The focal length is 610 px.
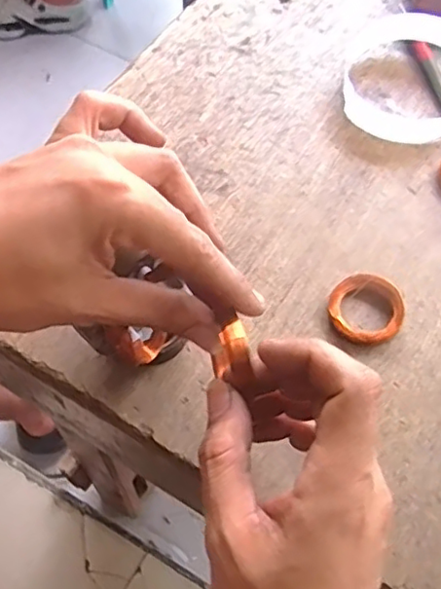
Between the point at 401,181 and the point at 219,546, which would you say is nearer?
the point at 219,546

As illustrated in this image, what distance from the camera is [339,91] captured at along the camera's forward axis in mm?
463

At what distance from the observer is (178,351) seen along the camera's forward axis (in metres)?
0.358

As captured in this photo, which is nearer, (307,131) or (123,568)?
(307,131)

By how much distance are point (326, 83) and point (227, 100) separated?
78mm

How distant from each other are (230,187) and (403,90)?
0.532ft

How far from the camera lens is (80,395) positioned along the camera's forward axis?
1.127 ft

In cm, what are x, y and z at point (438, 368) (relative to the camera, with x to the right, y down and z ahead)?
(12.8, 4.4, 36.0)

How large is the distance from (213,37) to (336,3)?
0.365 feet

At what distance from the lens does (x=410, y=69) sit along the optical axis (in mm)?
479

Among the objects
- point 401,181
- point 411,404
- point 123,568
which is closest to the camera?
point 411,404

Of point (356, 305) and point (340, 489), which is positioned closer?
point (340, 489)

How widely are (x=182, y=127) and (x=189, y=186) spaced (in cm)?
17.3

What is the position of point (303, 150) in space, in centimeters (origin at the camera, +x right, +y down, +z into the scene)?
(5.8, -10.2, 43.4)

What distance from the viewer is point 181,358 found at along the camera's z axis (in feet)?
1.167

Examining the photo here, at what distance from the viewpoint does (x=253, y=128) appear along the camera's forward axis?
44.4 centimetres

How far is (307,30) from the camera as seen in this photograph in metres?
0.495

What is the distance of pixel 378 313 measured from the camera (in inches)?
14.72

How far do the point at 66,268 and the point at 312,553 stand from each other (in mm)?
138

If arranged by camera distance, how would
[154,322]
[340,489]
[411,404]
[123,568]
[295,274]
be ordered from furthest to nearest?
[123,568]
[295,274]
[411,404]
[154,322]
[340,489]

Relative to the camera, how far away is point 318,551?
0.712 ft

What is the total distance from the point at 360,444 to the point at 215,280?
8.7 centimetres

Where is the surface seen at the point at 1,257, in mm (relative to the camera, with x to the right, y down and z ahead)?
(-79, -13, 220)
